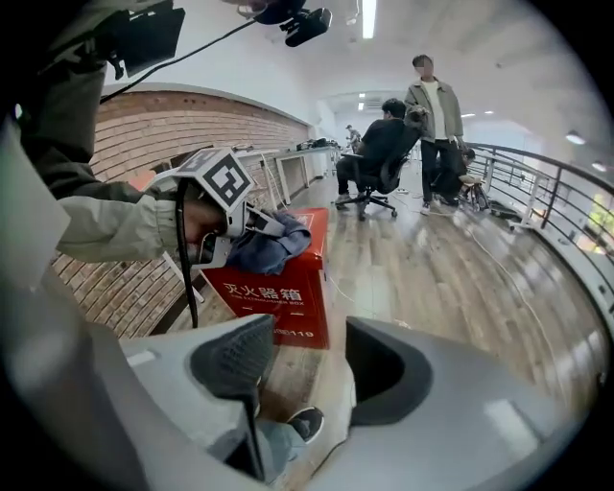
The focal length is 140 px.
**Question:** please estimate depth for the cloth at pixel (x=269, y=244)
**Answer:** It's 253 mm away.

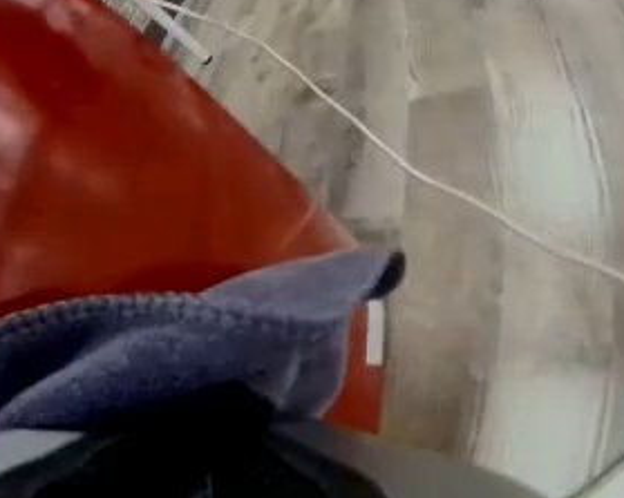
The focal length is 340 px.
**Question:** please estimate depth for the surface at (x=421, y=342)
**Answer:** It's 332 mm away.

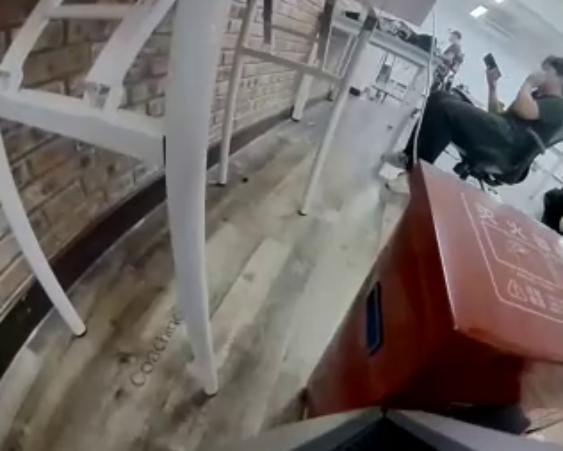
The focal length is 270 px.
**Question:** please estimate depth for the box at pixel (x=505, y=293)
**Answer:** It's 124 mm away.

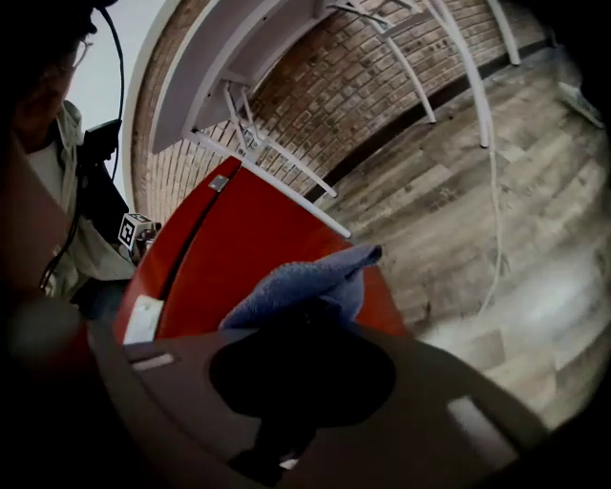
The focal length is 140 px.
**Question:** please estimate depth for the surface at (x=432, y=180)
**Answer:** It's 431 mm away.

